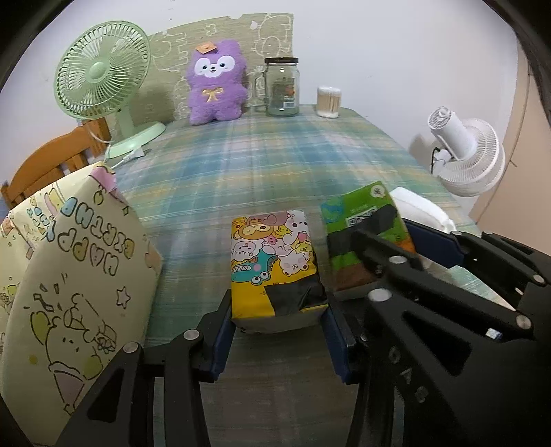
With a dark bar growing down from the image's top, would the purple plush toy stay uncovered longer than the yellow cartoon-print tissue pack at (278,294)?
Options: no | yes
no
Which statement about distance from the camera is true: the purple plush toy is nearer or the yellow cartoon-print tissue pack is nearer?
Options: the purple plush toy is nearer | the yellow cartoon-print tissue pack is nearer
the yellow cartoon-print tissue pack is nearer
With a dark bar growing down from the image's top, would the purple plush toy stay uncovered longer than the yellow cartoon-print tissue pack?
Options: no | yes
no
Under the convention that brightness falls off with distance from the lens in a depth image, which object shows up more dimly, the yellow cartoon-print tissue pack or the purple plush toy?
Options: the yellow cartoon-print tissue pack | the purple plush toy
the purple plush toy
